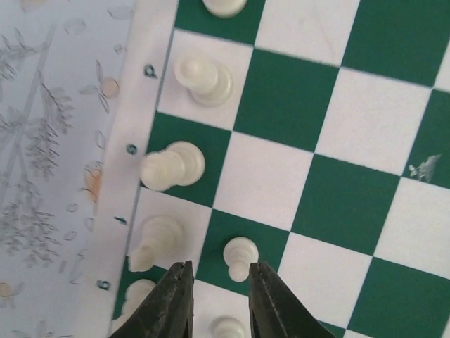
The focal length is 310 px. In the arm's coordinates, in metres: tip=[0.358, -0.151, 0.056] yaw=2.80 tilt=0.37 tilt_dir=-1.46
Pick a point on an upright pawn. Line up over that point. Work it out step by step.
Upright pawn: at (240, 257)
Going straight down, the gripper lands at: (237, 231)
Offset right in the image ≈ 0.001 m
Offset up in the image ≈ -0.010 m
Image right, in the arm's axes = (cos(yaw), sin(yaw)) = (cos(2.80), sin(2.80)) = (-0.942, 0.335)
Image up, in the arm's axes = (-sin(yaw), cos(yaw)) = (-0.335, -0.942)
Move = offset right × image right + offset up × image up = 0.001 × (-0.942, 0.335) + (-0.010) × (-0.335, -0.942) = (0.002, 0.010) m
Target = tip + move = (0.358, -0.151) + (0.002, 0.010) = (0.360, -0.141) m
Length of the move = √(0.002² + 0.010²) = 0.010 m
Already lined up (within 0.02 m)? 0.010 < 0.02, so yes
